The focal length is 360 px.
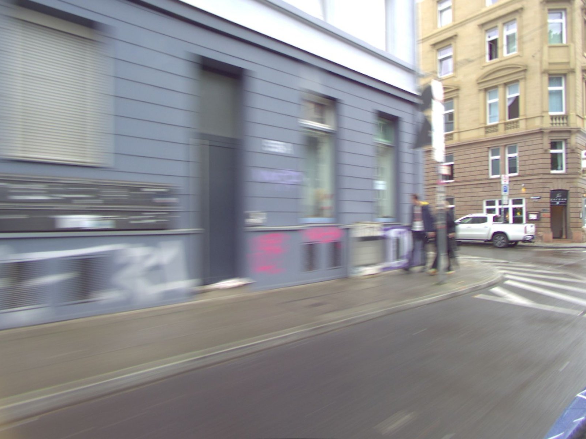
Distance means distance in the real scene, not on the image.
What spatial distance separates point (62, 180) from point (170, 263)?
1823 mm

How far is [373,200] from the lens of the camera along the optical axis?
8772mm

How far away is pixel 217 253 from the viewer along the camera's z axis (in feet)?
21.0

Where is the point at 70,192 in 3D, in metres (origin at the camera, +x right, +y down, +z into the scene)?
(-2.87, -0.33, 4.72)

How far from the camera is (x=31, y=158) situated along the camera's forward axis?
4.77 m

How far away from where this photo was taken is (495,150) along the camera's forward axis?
23704 millimetres

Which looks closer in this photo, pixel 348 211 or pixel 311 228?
pixel 311 228

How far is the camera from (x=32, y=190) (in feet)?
14.6

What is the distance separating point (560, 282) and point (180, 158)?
900 centimetres

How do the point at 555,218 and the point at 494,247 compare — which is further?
the point at 555,218

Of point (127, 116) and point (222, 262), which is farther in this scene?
point (222, 262)

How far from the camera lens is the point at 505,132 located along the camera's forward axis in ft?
74.9

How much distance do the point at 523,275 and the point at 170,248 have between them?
29.4 ft

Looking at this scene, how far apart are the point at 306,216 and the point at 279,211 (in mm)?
1435

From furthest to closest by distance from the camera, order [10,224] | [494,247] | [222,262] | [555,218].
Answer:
[555,218]
[494,247]
[222,262]
[10,224]

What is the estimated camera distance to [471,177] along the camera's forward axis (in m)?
24.6

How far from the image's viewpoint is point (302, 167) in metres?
7.30

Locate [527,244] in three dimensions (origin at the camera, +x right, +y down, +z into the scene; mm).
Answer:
(13054, 1367, 20065)

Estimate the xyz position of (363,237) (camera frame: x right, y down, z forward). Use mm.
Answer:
(1562, 377, 8045)

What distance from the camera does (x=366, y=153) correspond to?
8.60 metres

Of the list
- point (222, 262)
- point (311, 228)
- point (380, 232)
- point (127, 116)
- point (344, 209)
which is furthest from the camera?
point (380, 232)

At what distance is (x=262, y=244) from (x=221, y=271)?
877mm

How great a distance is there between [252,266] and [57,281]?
2.96 meters
